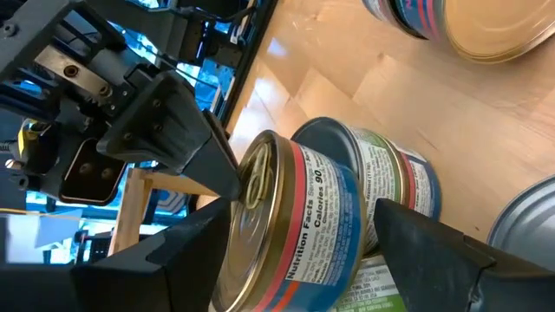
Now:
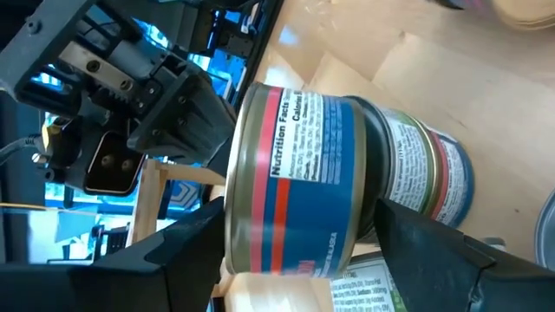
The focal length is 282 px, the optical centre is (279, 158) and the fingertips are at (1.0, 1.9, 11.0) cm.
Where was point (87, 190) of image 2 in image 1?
[63, 198]
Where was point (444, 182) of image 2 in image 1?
[411, 201]
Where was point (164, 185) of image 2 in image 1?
[149, 193]
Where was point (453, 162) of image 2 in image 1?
[421, 182]
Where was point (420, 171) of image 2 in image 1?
[387, 191]
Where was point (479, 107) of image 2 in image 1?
[447, 130]
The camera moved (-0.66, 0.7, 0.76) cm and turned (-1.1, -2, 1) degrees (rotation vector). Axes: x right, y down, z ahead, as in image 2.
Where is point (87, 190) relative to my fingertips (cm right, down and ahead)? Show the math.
Match in image 1: (63, 198)
Lens distortion: small
With the camera's turn undone = (63, 198) rotated by (1.1, 2, -1) degrees = (79, 195)
Shift in x = 79 - 87 = -8 px, too small to triangulate
Depth ≈ 17.8 cm
Right of the camera ≈ -12.3 cm
Down from the camera ≈ 2.0 cm
From the fingertips = (right, down, depth) - fingertips = (-12.3, 2.0, 17.8) - (1.0, 1.9, 11.0) = (-13.3, 0.1, 6.8) cm
If I closed now, would that point be between the fingertips? no
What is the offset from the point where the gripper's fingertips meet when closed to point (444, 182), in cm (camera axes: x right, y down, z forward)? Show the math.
Match in image 1: (411, 201)
Lens distortion: small
With the camera's turn undone = (411, 201) rotated by (1.1, 2, -1) degrees = (424, 194)
Shift in x = 424 - 444 = -20 px
Pixels from centre = 424 - 279 = 145 px
Depth = (focal length × move right - pixels from centre × move ahead) / shift = (282 × (-0.66) - 145 × 0.76) / (-20) = (-186.12 - 110.2) / (-20) = -296.32 / (-20) = 14.8 cm
Right of the camera = (x - centre x) × depth / focal length = (444 - 279) × 14.8 / 282 = 8.7 cm
Down from the camera = (y - centre y) × depth / focal length = (182 - 158) × 14.8 / 282 = 1.3 cm
From the fingertips = (right, down, depth) - fingertips = (8.7, 1.3, 14.8) - (1.0, 1.9, 11.0) = (7.7, -0.6, 3.8) cm
If I closed now, would that point be between the fingertips? no
